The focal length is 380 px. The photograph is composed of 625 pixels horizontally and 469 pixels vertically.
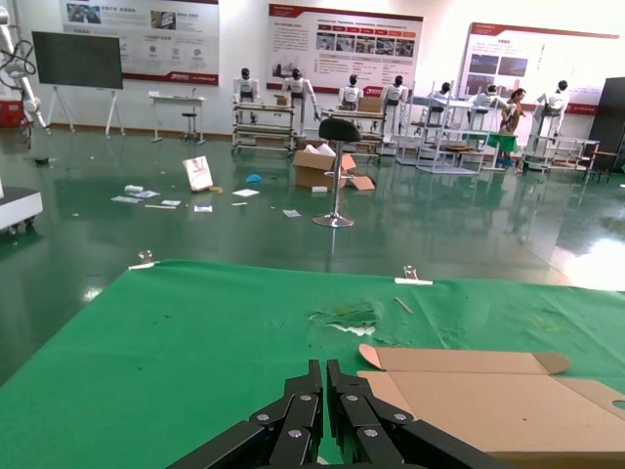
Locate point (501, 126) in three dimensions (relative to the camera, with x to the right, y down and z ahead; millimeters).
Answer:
(2658, -1471, 5277)

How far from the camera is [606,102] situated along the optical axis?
209.37 inches

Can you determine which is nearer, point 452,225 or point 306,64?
point 452,225

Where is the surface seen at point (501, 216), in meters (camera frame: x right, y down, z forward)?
(1.830, -0.155, 3.641)

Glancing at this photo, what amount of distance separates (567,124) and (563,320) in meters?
6.083

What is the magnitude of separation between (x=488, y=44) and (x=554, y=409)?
604.7 centimetres

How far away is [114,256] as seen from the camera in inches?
88.80

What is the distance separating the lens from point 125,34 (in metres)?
5.046

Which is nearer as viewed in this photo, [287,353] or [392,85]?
[287,353]

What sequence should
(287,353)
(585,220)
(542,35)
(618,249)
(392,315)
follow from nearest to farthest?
(287,353) < (392,315) < (618,249) < (585,220) < (542,35)

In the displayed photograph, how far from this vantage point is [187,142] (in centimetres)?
543.7

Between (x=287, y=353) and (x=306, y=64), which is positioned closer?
(x=287, y=353)

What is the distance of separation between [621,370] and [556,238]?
303.4cm

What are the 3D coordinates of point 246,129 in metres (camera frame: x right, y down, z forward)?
(-0.865, -1.409, 5.237)

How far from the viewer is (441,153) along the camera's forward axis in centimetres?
532.1

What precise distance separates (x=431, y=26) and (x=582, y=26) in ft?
6.555

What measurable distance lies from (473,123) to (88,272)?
5.062 meters

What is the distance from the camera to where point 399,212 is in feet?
11.459

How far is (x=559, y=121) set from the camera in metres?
5.191

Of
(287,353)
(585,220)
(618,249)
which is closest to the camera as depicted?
(287,353)

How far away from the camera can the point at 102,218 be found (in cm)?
275.1

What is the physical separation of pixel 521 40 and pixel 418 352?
6.139 m

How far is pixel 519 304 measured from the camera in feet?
2.491
